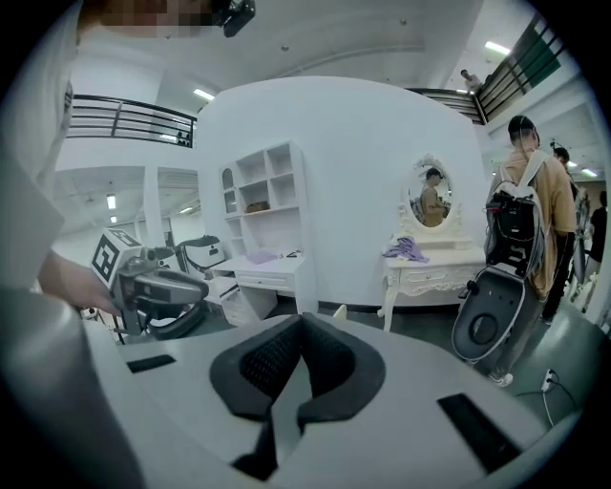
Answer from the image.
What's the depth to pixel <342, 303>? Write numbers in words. One hundred sixty-three centimetres
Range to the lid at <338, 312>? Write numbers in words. Seventy-five centimetres
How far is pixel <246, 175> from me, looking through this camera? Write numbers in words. One hundred sixty centimetres
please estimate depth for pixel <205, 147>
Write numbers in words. One hundred ninety-seven centimetres
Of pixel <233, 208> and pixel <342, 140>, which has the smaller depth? Pixel <342, 140>
